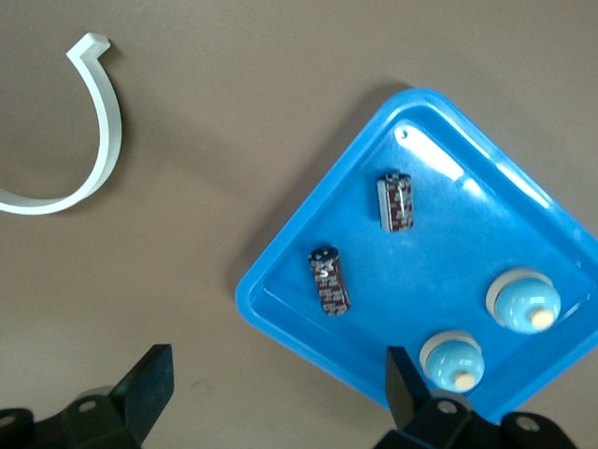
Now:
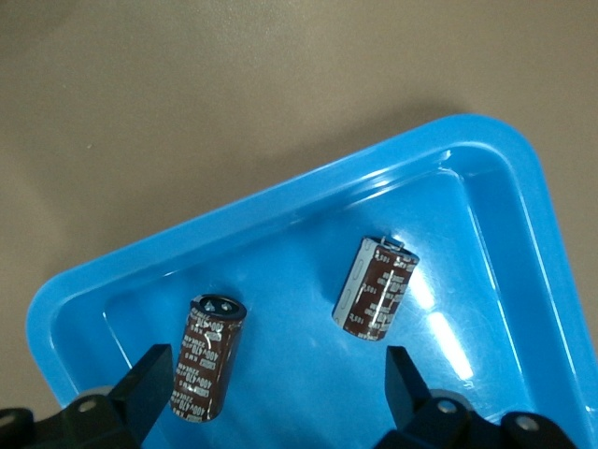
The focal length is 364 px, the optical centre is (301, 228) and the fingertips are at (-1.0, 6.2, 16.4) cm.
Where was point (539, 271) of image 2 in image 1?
[477, 150]
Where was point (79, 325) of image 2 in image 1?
[262, 300]
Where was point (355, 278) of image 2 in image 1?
[382, 204]
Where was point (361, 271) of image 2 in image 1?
[383, 199]
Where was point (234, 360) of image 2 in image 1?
[344, 275]
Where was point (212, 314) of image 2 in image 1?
[322, 259]
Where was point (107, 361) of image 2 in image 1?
[281, 311]
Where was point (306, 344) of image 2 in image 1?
[376, 249]
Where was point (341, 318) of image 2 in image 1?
[386, 226]
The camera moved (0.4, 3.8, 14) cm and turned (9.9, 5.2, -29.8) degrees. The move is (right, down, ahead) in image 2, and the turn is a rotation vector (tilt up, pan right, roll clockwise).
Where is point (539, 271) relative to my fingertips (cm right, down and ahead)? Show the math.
Same point in image 1: (477, 150)
Lens distortion: small
With the camera's turn undone = (477, 150) rotated by (-9.9, -5.2, 29.8) degrees = (438, 298)
Shift in x = 438 - 539 = -101 px
Pixels from centre = 438 - 301 = 137 px
Depth = (focal length · move right - pixels from centre · move ahead) / shift = (364 · 0.4 - 137 · 14) / (-101) = (145.6 - 1918) / (-101) = -1772.4 / (-101) = 17.5 cm
Right of the camera ≈ 11.6 cm
Down from the camera ≈ 2.1 cm
Offset = (right, down, depth) - fingertips = (11.6, 2.1, 17.5) - (-1.0, 6.2, 16.4) = (12.6, -4.1, 1.1) cm
Would closing now pinch that exact spot? no
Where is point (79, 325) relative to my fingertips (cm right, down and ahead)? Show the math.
Same point in image 1: (262, 300)
Lens distortion: small
With the camera's turn undone = (262, 300) rotated by (-9.9, -5.2, 29.8) degrees = (178, 327)
Shift in x = 178 - 79 = 99 px
Pixels from centre = 178 - 301 = -123 px
Depth = (focal length · move right - pixels from centre · move ahead) / shift = (364 · 0.4 - (-123) · 14) / 99 = (145.6 - (-1722)) / 99 = 1867.6 / 99 = 18.9 cm
Right of the camera ≈ -11.7 cm
Down from the camera ≈ 5.1 cm
Offset = (right, down, depth) - fingertips = (-11.7, 5.1, 18.9) - (-1.0, 6.2, 16.4) = (-10.7, -1.1, 2.5) cm
Would closing now pinch that exact spot? no
